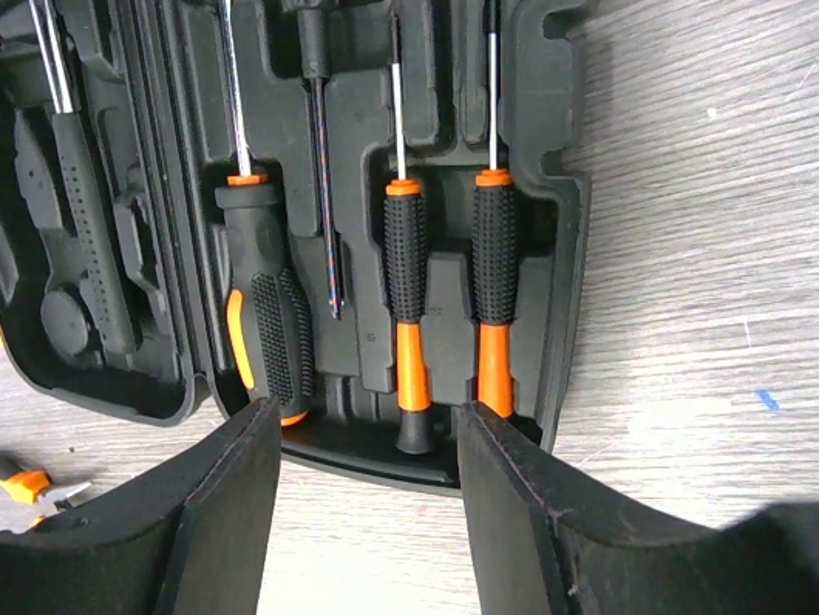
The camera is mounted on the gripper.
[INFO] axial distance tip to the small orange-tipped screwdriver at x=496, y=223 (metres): 0.056
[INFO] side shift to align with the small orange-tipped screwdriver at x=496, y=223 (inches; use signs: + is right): 1.4
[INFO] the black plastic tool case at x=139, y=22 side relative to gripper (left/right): left
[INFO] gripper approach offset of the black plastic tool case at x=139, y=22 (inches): 5.5
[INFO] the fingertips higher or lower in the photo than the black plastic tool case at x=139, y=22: lower
